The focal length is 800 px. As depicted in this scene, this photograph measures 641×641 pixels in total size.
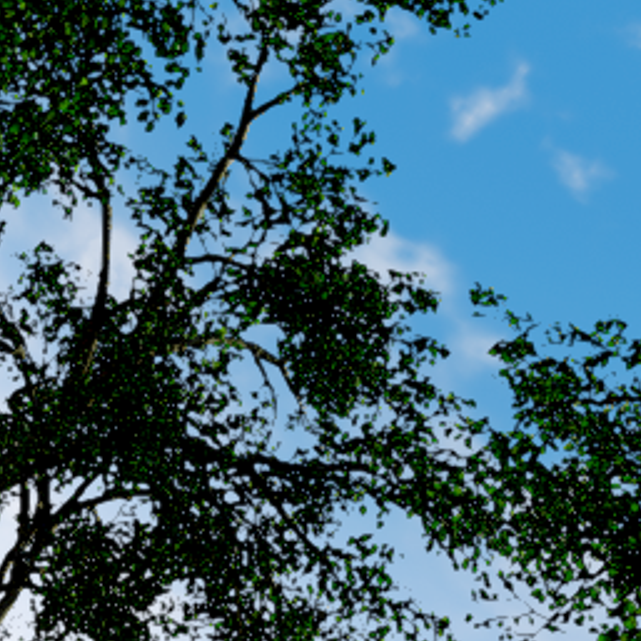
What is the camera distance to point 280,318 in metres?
28.4

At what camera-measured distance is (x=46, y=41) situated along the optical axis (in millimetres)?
9262

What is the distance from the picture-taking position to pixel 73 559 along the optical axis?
582 inches

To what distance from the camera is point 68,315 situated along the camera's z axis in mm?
30829

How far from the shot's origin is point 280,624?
22324 millimetres
